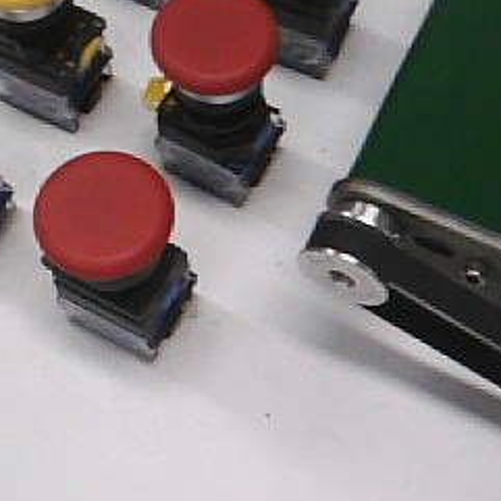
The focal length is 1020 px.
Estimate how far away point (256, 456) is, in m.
0.321
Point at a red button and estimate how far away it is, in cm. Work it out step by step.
Location: (107, 204)
Edge pixels: (34, 217), (173, 217)
Span in pixels = 173 - 34 = 139 px
Actual span ≈ 3.7 cm
Depth = focal length * actual span / span in pixels = 1020 * 3.7 / 139 = 27.2 cm
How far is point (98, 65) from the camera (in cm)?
35.4
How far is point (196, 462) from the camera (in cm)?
31.9
